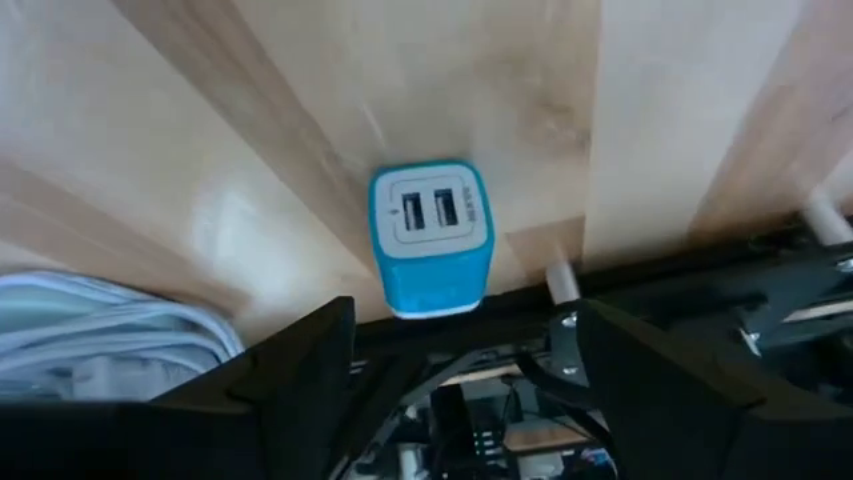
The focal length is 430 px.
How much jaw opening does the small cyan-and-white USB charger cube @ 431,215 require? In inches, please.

My estimate is 1.3 inches.

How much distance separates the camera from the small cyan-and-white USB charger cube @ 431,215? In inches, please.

4.7 inches, roughly.

